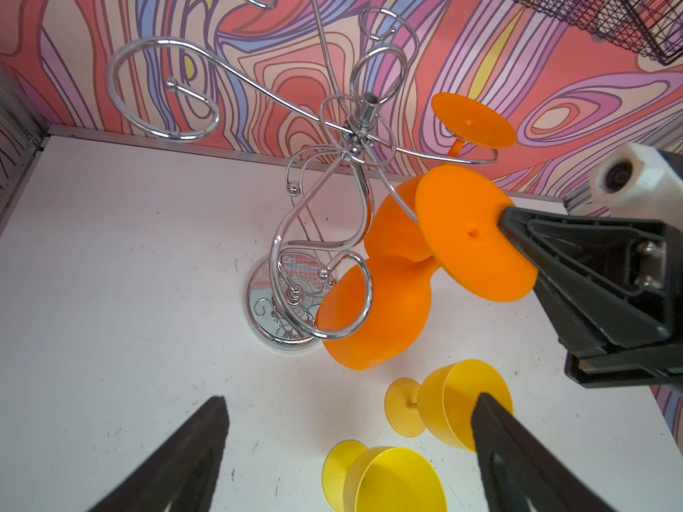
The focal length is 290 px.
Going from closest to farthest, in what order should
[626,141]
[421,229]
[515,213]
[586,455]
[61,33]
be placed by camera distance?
[421,229]
[515,213]
[61,33]
[586,455]
[626,141]

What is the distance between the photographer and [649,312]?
0.416ft

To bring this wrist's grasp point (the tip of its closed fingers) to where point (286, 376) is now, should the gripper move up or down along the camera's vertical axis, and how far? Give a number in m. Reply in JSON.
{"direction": "down", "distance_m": 0.113}

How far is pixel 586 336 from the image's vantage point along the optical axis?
0.148 m

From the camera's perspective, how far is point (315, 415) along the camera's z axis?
0.404m

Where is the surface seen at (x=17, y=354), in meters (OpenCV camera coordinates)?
(-0.393, 0.111, 0.354)

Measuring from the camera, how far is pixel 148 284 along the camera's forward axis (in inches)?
16.62

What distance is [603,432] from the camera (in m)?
0.500

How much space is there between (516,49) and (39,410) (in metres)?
0.804

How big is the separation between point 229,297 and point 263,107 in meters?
0.318

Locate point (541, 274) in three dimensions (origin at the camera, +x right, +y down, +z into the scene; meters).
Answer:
(0.107, 0.009, 0.152)

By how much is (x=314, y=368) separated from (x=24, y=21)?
0.591m

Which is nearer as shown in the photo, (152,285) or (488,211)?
(488,211)

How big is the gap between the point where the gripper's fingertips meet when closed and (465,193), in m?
0.124

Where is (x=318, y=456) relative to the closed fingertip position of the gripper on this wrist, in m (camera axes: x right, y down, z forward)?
(-0.031, 0.200, 0.289)

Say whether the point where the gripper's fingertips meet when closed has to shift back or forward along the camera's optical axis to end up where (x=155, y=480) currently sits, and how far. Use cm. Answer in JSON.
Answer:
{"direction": "back", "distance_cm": 2.9}

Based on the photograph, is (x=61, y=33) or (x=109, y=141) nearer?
(x=61, y=33)

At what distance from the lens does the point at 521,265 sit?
0.148 metres

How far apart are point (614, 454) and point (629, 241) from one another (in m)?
0.567

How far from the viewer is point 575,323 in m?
0.150

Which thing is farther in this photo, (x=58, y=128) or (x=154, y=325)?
(x=58, y=128)

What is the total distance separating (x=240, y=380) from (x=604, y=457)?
23.99 inches

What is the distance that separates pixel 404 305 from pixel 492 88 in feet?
1.620

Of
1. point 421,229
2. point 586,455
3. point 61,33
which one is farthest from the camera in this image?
point 586,455

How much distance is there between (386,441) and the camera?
0.411 metres

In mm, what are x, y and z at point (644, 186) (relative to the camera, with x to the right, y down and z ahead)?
(190, -41, 176)

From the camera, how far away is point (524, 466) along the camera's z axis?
0.062 m
